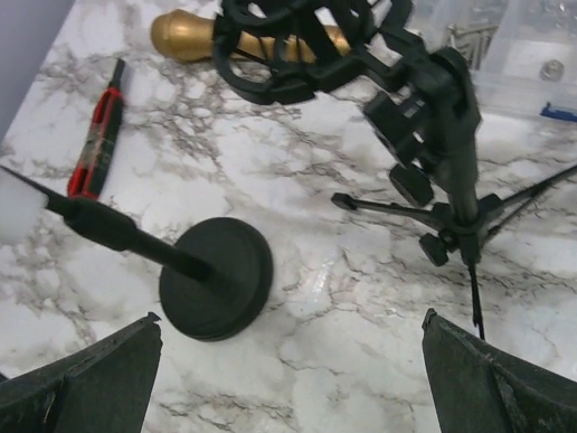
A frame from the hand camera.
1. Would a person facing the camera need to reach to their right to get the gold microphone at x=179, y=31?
yes
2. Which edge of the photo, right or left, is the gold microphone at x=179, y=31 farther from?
right
